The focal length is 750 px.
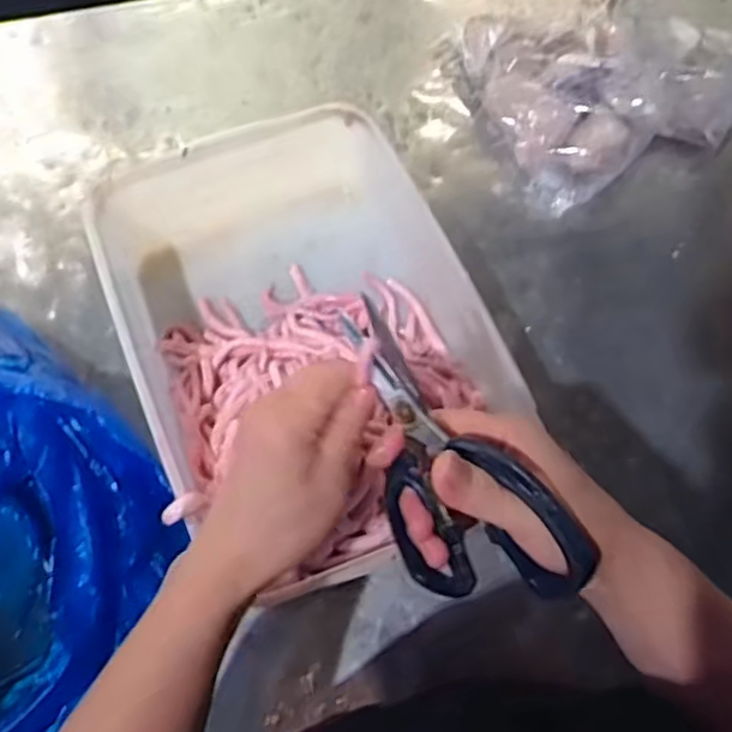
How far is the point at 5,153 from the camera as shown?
748 millimetres

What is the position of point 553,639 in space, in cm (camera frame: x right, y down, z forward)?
(14.2, 20.7, 56.5)

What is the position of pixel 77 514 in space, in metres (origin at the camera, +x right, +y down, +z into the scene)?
(-0.216, 0.111, 0.557)

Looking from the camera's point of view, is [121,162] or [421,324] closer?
[421,324]

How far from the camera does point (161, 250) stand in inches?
26.86

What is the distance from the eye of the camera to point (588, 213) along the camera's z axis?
71.9 cm

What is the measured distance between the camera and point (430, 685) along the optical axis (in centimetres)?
57.2

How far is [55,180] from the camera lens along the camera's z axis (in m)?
0.735

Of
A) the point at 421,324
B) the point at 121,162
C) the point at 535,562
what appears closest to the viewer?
the point at 535,562

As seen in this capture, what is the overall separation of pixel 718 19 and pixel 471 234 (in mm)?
382

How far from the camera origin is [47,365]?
60.6 centimetres

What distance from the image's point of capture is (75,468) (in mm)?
564

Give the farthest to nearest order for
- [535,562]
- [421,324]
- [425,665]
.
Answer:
[421,324] → [425,665] → [535,562]

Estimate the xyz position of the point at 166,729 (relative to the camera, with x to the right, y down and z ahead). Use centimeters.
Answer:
(-9.2, 16.8, 34.4)

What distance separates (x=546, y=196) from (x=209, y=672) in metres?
0.531

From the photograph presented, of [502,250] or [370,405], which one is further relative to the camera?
[502,250]

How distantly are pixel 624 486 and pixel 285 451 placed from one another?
37.3 cm

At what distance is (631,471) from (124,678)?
1.429 feet

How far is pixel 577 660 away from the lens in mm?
557

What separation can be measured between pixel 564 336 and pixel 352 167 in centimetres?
24.7

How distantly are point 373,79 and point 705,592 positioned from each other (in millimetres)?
610

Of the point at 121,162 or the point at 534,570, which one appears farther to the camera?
the point at 121,162

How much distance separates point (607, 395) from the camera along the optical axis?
0.649 meters
